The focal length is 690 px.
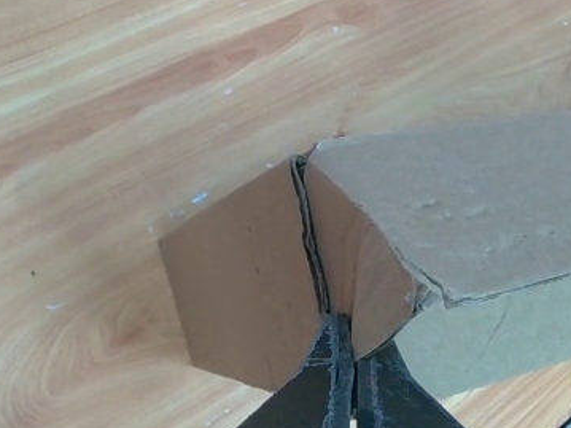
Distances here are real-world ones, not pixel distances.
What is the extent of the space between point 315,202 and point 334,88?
0.683 feet

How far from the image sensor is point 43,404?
298 millimetres

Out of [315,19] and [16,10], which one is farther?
[315,19]

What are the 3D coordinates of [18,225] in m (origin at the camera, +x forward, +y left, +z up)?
(0.304, 0.112, -0.005)

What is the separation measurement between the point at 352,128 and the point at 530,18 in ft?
0.46

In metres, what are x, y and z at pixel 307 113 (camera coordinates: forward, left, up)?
(0.351, -0.012, 0.050)

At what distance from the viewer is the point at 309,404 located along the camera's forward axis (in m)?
0.10

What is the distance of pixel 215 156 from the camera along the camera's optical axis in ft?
1.10

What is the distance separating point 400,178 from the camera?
0.527 feet

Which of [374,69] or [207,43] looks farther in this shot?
[374,69]

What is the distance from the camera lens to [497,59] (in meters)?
0.39

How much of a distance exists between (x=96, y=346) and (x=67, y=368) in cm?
1.5

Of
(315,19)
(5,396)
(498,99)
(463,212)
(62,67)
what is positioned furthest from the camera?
(498,99)

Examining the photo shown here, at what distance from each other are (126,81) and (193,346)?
12.3 centimetres

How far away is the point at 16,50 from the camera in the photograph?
312 millimetres

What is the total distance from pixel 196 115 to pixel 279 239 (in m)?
0.17

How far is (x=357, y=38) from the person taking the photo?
1.199ft

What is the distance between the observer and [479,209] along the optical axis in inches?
5.80

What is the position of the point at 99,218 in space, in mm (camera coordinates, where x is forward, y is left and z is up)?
(314, 81, -2)

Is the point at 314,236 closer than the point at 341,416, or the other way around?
the point at 341,416

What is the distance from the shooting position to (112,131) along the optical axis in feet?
1.05

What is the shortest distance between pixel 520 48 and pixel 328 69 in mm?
126

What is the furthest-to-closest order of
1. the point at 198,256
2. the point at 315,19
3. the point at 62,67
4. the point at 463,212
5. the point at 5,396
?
the point at 315,19 > the point at 62,67 > the point at 5,396 > the point at 198,256 > the point at 463,212
